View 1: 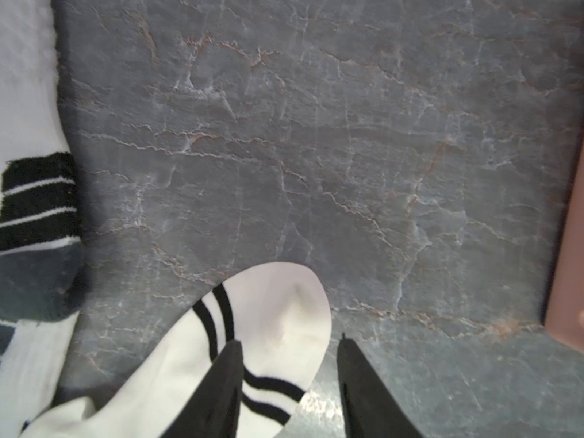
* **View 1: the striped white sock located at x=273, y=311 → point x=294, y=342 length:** 1.9 cm
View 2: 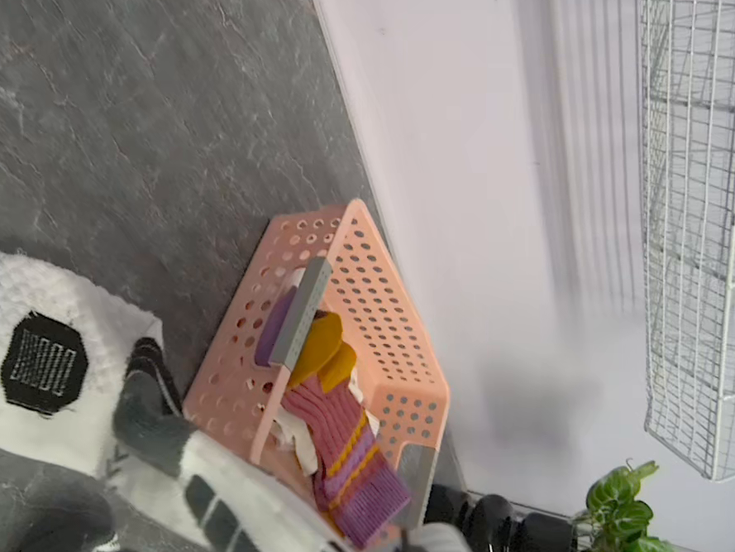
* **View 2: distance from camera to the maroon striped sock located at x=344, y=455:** 51.7 cm
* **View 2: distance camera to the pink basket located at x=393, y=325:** 55.5 cm
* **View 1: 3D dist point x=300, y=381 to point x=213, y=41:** 17.8 cm
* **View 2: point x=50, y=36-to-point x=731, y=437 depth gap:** 45.2 cm
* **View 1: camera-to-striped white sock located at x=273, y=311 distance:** 13.3 cm
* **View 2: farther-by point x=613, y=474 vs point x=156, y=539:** 34.3 cm
